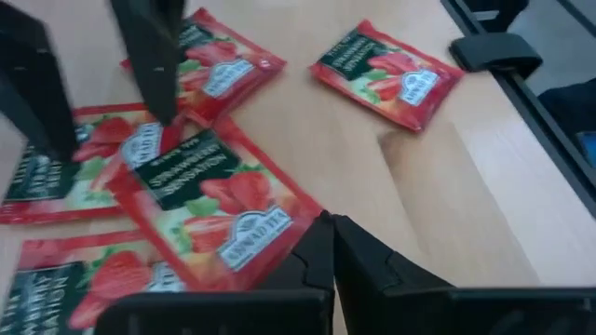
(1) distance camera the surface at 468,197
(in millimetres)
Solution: 146 millimetres
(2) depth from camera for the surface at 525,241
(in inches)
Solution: 5.3 inches
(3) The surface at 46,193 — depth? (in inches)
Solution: 5.3 inches
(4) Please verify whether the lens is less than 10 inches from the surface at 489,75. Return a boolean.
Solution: true
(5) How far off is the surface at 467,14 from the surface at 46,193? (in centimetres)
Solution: 28.4 centimetres
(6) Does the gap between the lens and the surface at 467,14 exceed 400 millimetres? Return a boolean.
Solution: false
